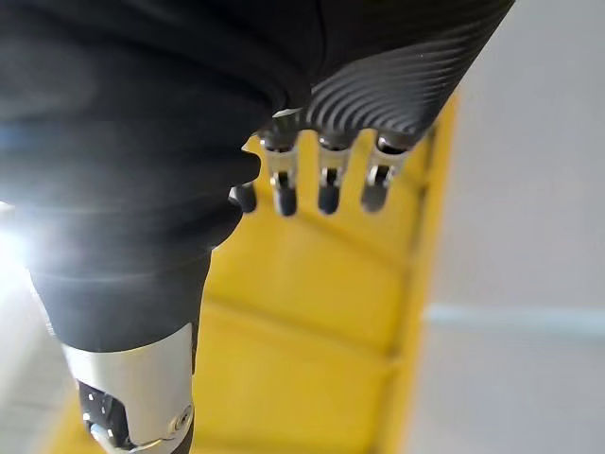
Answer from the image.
Q1. depth from camera for point (183,251)
In cm, please.
A1. 5.3 cm.

Q2. Depth comparison between point (106,410) and point (397,140): which is farther?
A2. Point (397,140).

Q3. Quick one: depth of point (432,97), in cm?
A3. 8.6 cm.

